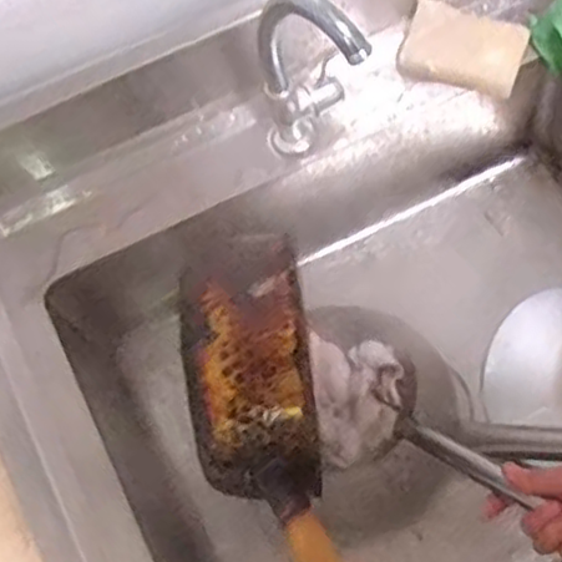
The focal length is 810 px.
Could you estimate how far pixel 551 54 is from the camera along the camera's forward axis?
2.383 feet

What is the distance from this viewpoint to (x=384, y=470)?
0.758 metres

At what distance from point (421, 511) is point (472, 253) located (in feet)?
0.943

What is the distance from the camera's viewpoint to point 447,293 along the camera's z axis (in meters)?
0.874

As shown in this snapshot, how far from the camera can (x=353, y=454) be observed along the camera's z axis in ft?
2.223

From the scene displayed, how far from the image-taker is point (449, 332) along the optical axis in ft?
2.850

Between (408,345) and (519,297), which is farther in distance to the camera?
(519,297)

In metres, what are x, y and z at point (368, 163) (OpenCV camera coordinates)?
(0.081, -0.105, 0.758)

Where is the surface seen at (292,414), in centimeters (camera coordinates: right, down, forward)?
(0.7, 8.6, 51.8)

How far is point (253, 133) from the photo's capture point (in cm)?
74.1

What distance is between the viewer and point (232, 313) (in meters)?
0.527

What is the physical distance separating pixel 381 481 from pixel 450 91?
1.197 feet

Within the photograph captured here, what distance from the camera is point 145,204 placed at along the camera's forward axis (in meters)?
0.735

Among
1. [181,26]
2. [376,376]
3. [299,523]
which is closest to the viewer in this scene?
[299,523]

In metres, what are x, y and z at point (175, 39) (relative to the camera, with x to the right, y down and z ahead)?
(-0.089, -0.211, 0.783)

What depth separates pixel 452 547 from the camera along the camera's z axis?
2.469 ft

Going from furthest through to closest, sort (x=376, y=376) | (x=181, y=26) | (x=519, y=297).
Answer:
(x=519, y=297) > (x=181, y=26) > (x=376, y=376)

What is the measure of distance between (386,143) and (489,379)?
0.851ft

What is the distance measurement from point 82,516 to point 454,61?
493 mm

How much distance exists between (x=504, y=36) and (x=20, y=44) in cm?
40.1

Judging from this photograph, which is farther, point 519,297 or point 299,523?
point 519,297

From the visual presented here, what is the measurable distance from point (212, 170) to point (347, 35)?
23.6 centimetres
